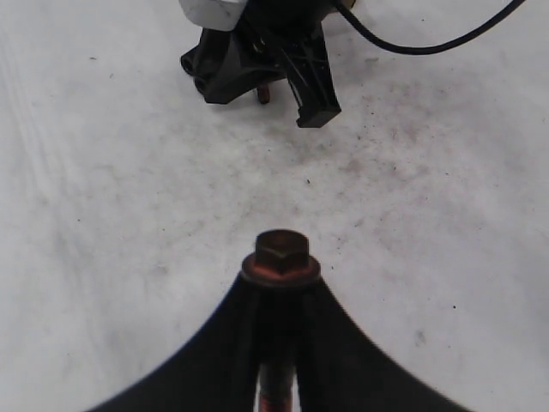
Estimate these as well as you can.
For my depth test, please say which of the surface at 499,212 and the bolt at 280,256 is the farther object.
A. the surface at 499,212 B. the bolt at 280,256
A

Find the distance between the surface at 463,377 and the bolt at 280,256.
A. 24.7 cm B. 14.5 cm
A

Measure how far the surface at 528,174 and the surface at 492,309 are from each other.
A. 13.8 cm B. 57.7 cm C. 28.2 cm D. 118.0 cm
A

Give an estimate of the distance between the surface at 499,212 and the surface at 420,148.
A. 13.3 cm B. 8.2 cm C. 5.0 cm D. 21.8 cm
B

